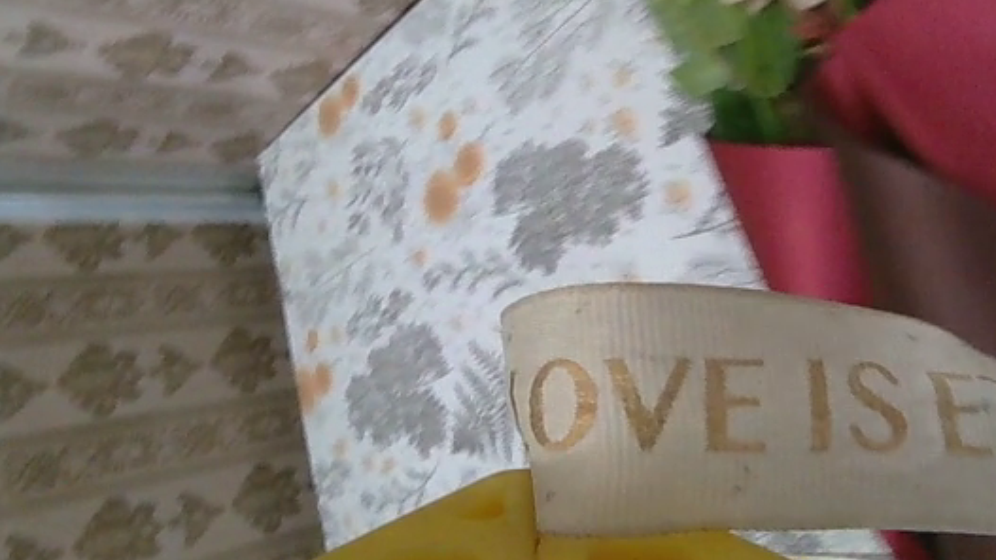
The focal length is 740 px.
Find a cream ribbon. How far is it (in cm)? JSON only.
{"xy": [679, 407], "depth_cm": 6.7}
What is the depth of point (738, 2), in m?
0.358
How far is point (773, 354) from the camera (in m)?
0.071
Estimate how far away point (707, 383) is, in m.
0.068
